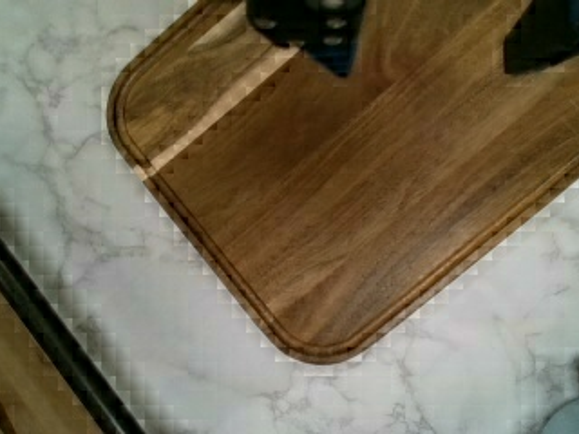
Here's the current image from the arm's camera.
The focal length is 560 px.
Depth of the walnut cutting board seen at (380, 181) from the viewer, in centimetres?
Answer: I'd estimate 44.7 centimetres.
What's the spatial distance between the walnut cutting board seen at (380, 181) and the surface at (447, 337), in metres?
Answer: ~0.137 metres
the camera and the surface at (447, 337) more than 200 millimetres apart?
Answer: yes
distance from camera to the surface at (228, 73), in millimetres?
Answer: Roughly 473 millimetres from the viewpoint.
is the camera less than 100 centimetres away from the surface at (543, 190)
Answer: yes
